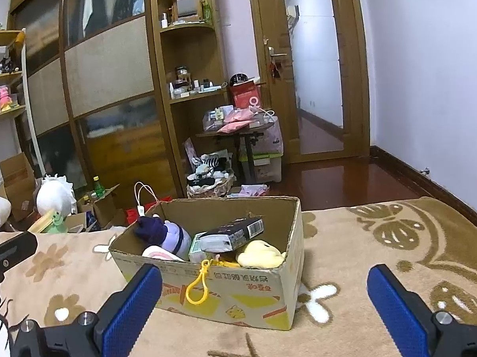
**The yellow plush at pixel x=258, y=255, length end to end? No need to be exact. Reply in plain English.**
Best guess, 5 cm.

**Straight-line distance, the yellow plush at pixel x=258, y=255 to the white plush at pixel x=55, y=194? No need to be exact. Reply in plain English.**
Looks like 118 cm.

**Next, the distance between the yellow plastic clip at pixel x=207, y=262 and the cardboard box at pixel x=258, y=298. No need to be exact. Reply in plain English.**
Best guess: 7 cm.

